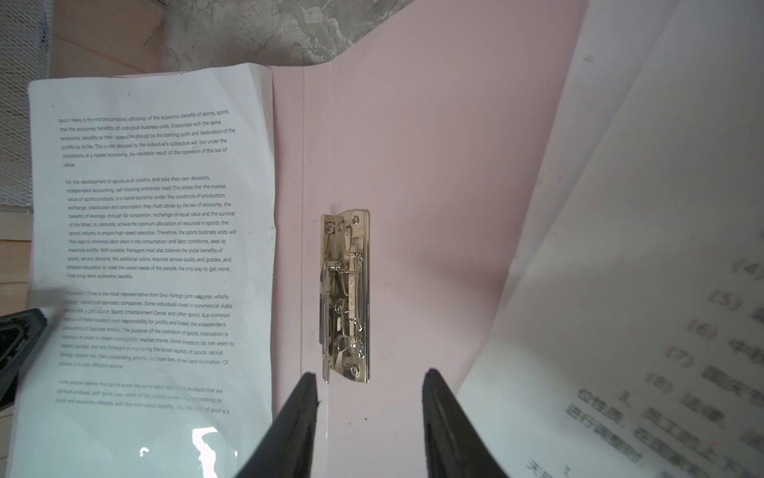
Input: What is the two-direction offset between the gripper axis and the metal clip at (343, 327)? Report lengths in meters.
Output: left 0.010 and down 0.026
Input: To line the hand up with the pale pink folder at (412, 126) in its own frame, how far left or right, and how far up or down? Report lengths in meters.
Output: right 0.026 and up 0.073
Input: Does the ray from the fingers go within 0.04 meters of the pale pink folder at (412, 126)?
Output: no
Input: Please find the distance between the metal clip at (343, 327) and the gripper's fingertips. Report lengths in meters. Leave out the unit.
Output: 0.060
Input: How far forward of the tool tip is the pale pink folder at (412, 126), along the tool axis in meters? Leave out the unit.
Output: 0.078
